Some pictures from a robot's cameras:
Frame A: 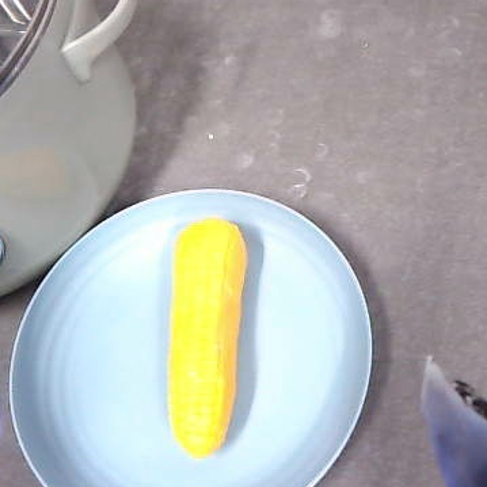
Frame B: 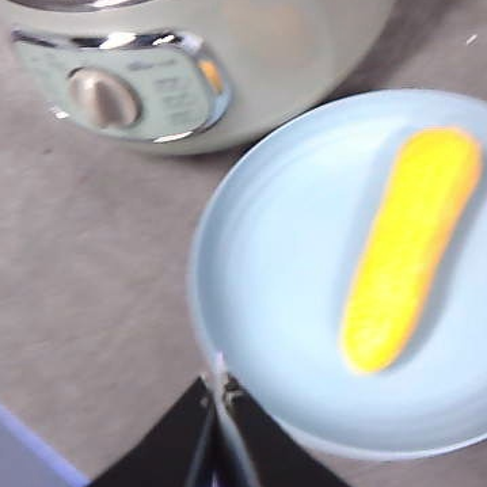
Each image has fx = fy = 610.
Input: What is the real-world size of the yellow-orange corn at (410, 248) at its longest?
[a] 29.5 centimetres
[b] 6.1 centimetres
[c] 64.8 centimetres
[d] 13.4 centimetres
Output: d
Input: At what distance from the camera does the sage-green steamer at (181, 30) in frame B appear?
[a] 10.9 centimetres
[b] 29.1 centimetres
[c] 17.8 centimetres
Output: b
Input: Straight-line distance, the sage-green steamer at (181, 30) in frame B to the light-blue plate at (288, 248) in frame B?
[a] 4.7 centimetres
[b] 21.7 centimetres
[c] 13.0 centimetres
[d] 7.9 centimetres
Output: c
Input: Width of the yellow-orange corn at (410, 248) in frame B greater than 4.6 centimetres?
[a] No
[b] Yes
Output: a
